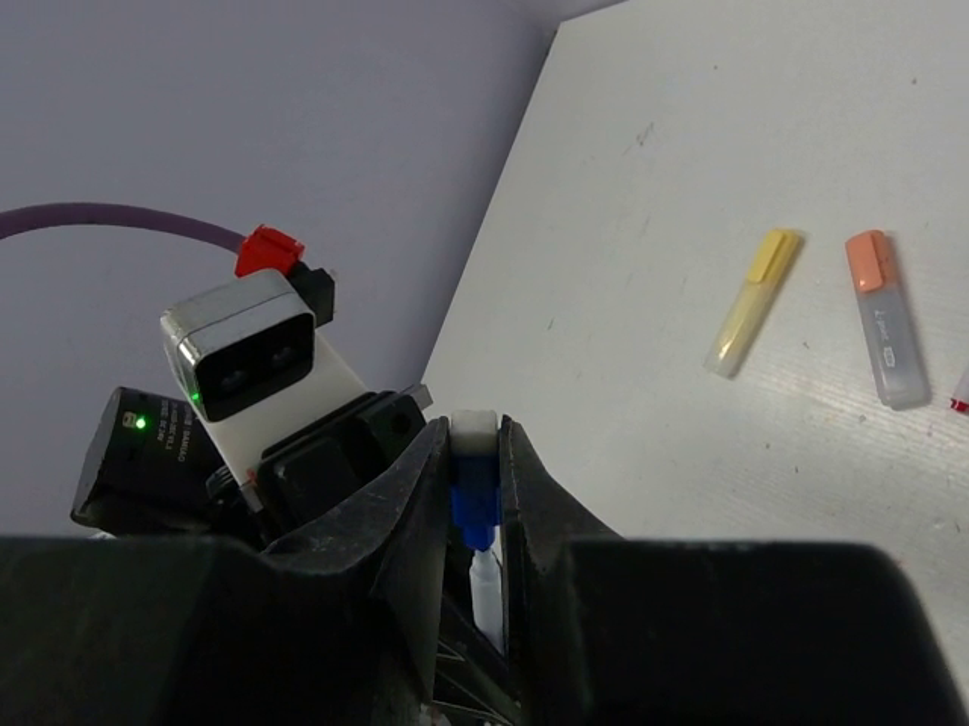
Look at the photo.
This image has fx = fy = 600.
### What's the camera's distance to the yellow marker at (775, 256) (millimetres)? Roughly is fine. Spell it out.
Four hundred thirty-six millimetres.

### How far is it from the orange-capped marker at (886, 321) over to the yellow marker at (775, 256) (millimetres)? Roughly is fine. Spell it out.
Ninety-four millimetres.

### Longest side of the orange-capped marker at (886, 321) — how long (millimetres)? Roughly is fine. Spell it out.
One hundred seventeen millimetres.

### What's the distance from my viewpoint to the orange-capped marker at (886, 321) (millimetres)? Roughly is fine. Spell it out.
Three hundred sixty-eight millimetres.

